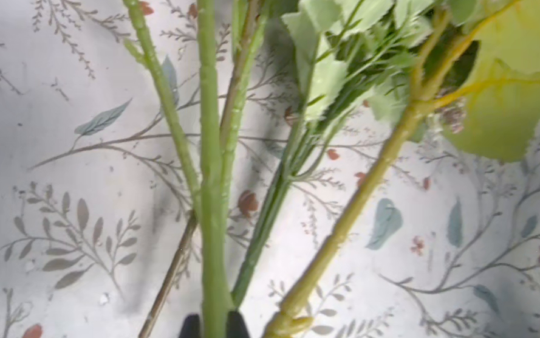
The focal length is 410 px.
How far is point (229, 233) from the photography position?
199mm

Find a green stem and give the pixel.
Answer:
[211,115]

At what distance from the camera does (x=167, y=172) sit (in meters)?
0.186

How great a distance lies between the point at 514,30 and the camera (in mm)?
234

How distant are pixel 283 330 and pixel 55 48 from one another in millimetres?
147

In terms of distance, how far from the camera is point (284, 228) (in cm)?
21.6

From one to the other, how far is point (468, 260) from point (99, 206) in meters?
0.230

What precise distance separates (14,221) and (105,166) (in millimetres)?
40

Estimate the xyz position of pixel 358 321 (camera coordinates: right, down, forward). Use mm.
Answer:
(43, 71, 234)

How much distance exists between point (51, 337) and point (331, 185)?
0.151m

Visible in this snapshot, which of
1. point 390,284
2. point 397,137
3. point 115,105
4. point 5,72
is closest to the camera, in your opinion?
point 5,72

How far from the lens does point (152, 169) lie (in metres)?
0.182

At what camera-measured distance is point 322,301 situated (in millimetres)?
223

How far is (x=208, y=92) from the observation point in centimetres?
11.7

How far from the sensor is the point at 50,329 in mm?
153

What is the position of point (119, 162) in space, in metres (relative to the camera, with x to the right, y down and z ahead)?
(-0.067, -0.003, 0.174)

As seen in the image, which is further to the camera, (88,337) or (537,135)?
(537,135)

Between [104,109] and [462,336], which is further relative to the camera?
[462,336]
